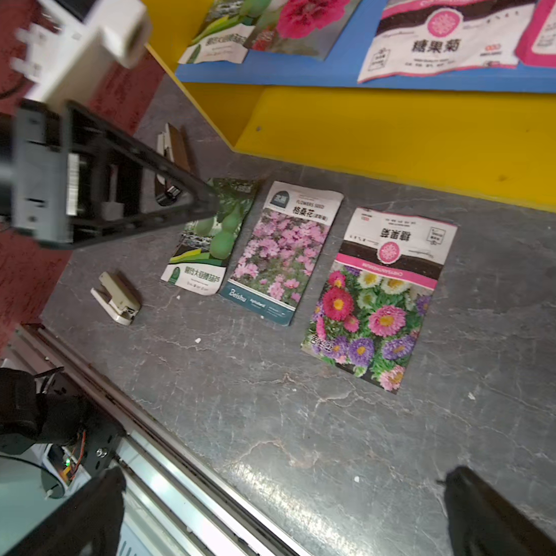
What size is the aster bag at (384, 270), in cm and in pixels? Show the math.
Physical size ≈ 17.1 cm
Edges: (349, 372), (404, 215)
Apparent size = √((404 - 349)² + (372 - 215)²) = 166 px
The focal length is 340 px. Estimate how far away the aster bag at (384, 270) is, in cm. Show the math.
Depth = focal length · physical size / apparent size = 340 · 17.1 / 166 = 35.0 cm
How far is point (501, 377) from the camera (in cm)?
29.2
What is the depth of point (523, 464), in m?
0.268
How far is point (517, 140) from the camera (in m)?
0.333
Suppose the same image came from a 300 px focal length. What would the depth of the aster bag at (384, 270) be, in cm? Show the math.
Depth = focal length · physical size / apparent size = 300 · 17.1 / 166 = 30.9 cm
